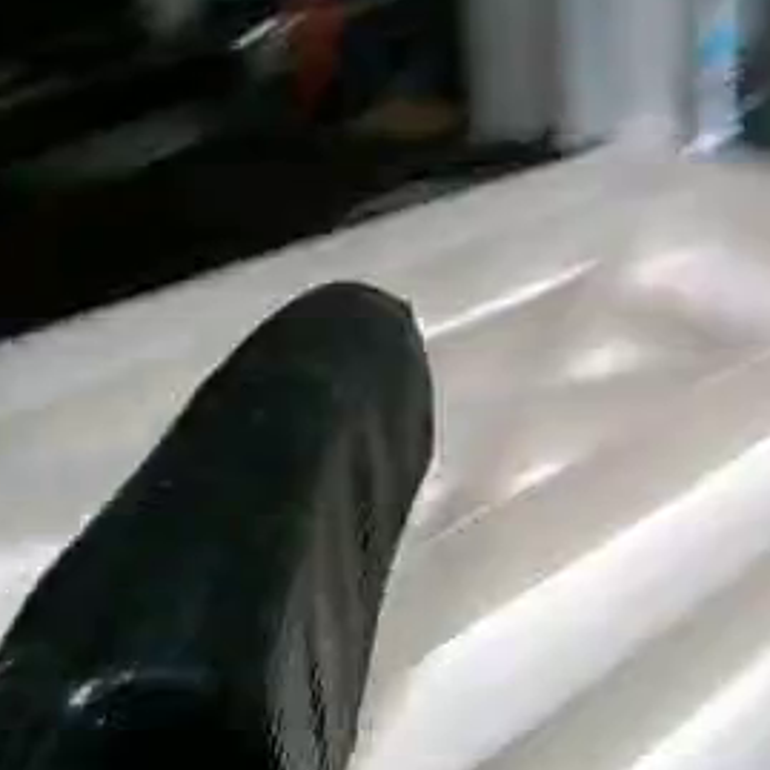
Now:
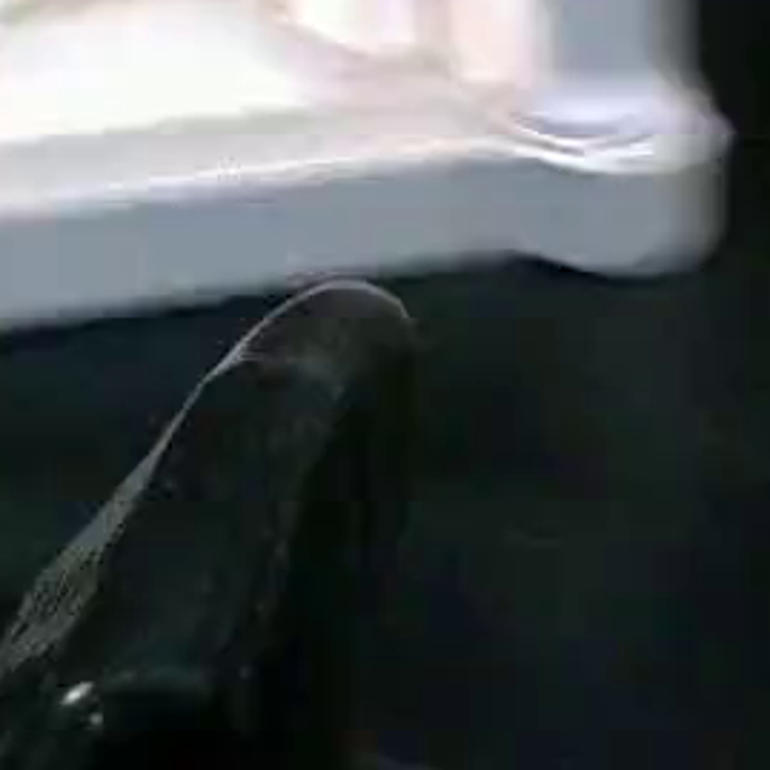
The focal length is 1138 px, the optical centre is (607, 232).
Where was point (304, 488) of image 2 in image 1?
on the gripper
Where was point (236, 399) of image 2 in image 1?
on the gripper
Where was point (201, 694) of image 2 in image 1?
on the gripper
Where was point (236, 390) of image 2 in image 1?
on the gripper
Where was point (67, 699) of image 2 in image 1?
on the gripper
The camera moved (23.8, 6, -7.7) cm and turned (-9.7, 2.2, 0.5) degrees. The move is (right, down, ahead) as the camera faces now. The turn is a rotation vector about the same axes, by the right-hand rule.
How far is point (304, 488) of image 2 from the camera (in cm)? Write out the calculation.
Same point in image 1: it moves with the camera, so can't triangulate
Depth by eye ≈ 7.0 cm
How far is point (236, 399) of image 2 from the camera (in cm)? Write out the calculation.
Same point in image 1: it moves with the camera, so can't triangulate
Depth by eye ≈ 7.5 cm
